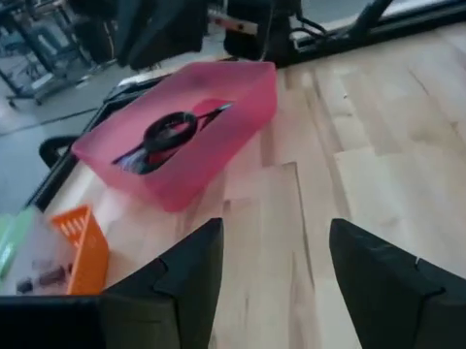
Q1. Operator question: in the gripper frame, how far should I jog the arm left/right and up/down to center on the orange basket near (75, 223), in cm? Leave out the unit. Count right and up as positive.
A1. [-20.2, -11.0]

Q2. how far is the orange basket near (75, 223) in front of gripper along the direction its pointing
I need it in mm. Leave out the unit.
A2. 207

